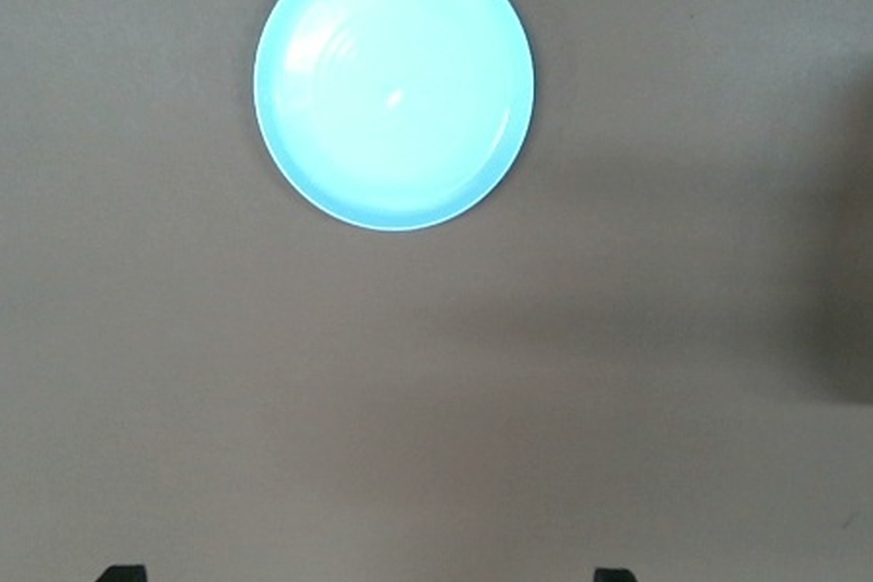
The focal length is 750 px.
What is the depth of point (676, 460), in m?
0.60
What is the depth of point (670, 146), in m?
0.53
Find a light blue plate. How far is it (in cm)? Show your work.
Position in the image: (392, 55)
Edge pixels: (255, 84), (532, 84)
Size in pixels = 532 − 255 = 277 px
True size ≈ 18.5 cm
Depth = focal length × true size / size in pixels = 750 × 18.5 / 277 = 50.1 cm
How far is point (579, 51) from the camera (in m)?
0.51
